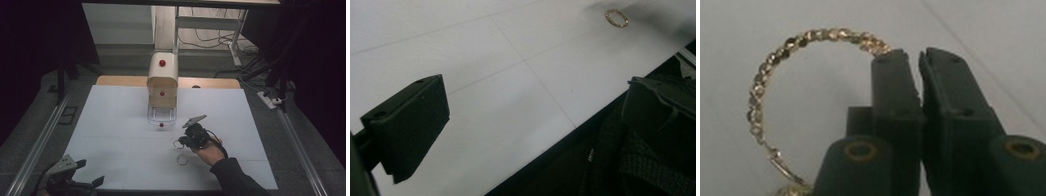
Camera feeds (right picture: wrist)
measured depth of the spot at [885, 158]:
2.8 inches
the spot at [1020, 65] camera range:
6.0 inches
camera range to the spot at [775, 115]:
6.3 inches
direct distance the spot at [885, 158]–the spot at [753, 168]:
3.9 inches
